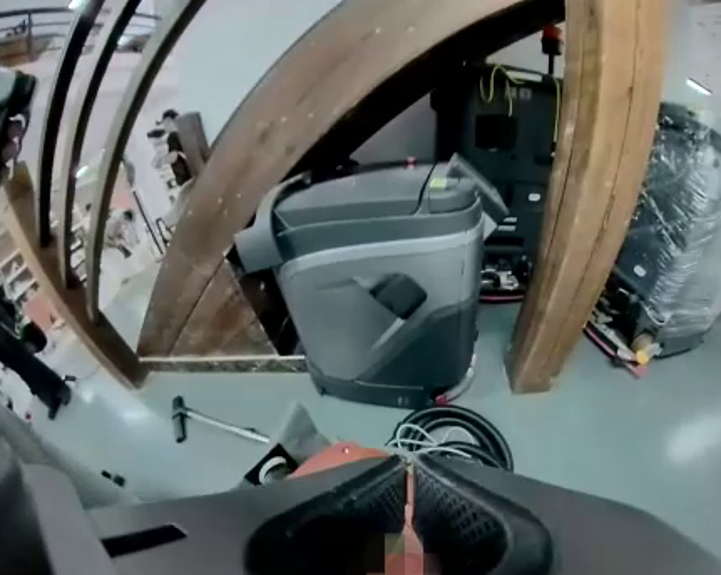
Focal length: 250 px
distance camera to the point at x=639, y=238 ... 60.4 cm
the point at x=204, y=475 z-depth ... 76.2 cm
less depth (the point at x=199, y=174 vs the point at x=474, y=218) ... The point at x=474, y=218
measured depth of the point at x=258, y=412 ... 94.6 cm
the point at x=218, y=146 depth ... 60.9 cm
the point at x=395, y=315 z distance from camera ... 59.6 cm
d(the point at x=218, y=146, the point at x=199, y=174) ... 10.1 cm
